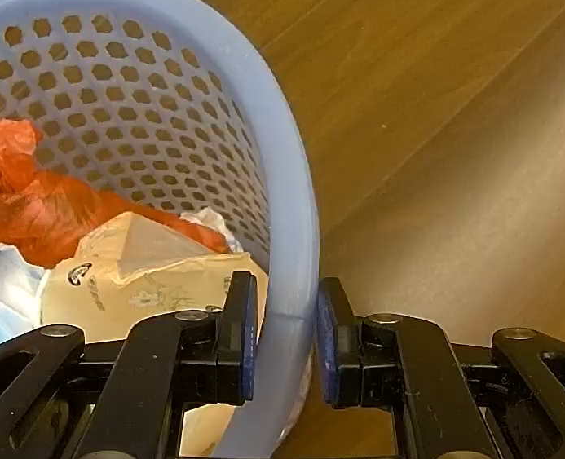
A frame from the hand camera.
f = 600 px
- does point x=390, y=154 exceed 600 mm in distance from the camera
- no
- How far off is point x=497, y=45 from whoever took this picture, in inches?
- 14.7 in
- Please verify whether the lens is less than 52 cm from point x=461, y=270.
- yes
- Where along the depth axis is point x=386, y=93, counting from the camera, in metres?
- 0.381 m
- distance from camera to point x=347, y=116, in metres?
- 0.383 m
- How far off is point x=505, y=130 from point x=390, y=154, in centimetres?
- 7.3 cm
